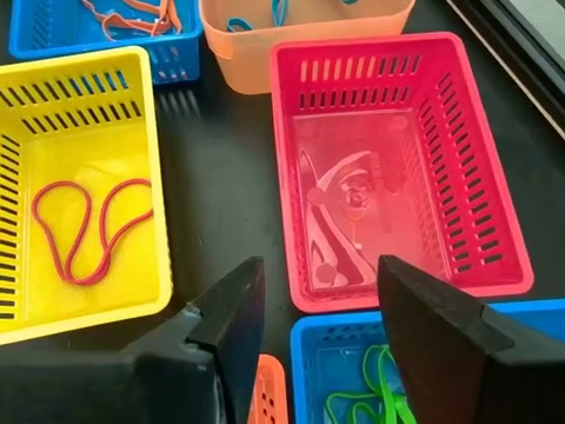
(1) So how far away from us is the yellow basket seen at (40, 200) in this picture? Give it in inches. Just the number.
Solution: 9.7
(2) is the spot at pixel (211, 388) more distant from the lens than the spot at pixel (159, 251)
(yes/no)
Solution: No
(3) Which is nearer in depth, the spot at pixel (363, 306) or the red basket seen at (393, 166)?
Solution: spot at pixel (363, 306)
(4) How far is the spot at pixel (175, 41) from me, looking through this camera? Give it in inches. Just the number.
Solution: 8.9
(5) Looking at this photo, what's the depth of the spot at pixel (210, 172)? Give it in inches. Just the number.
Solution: 10.1
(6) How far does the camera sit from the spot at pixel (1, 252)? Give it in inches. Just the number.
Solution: 8.7
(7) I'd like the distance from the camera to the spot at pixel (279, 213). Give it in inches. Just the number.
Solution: 9.8
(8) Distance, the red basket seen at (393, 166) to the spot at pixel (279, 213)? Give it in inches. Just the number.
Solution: 3.3
